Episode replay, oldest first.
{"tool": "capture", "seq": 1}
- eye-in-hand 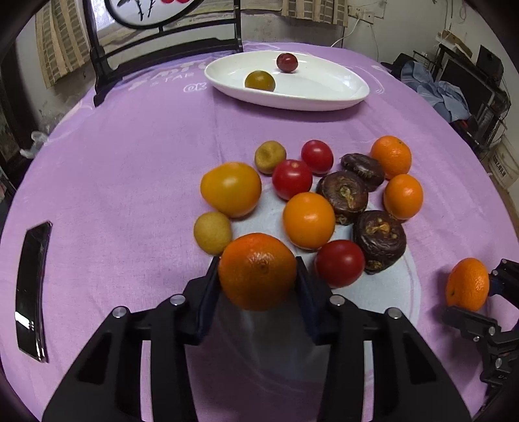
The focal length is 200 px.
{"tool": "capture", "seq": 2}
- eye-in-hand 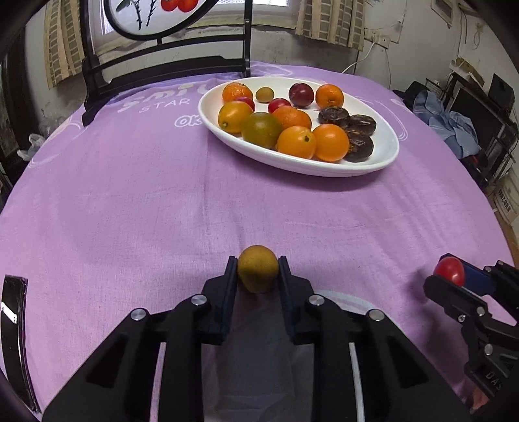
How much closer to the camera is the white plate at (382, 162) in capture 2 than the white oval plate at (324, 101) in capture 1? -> 1.1 inches
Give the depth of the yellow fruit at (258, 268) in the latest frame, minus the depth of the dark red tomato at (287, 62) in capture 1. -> -6.7 inches
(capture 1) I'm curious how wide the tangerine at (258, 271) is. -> 1.6 inches
